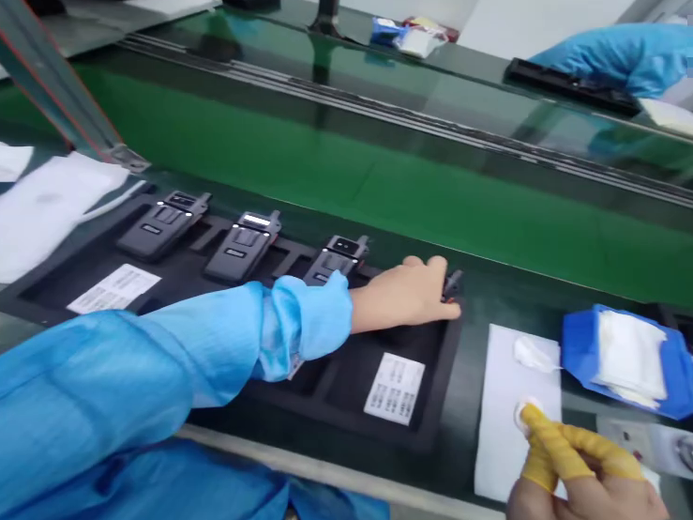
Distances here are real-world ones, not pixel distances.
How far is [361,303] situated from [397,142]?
1.97 metres

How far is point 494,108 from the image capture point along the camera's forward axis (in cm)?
162.3

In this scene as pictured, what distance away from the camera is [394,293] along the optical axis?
295mm

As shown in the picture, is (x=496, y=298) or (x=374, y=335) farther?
(x=496, y=298)

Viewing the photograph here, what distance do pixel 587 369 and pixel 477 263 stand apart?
217 mm

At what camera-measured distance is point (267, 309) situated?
25.7cm

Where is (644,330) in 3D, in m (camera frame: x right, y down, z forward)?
(0.397, 0.124, 0.395)

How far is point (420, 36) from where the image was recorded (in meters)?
0.92

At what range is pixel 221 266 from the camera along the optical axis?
0.38 m

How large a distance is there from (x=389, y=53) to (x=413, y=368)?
1234 millimetres

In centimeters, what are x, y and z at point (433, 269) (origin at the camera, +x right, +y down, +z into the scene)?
(9.7, 1.4, 33.4)

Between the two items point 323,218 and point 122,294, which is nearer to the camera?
point 122,294

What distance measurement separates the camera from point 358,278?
0.39 metres

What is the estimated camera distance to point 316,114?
129.4 cm

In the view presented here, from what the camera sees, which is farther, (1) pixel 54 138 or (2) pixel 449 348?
(1) pixel 54 138

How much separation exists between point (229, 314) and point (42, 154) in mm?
499

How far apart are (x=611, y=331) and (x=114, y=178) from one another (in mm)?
746

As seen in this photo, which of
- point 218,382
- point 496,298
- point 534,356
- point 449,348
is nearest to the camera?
point 218,382

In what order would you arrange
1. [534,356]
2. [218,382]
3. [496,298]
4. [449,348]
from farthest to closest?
[496,298] → [534,356] → [449,348] → [218,382]

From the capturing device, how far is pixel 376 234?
1.570 feet

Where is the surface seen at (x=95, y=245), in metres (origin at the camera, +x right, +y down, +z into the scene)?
(-0.303, -0.025, 0.385)

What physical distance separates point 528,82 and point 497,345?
1224 mm

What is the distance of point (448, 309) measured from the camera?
330mm
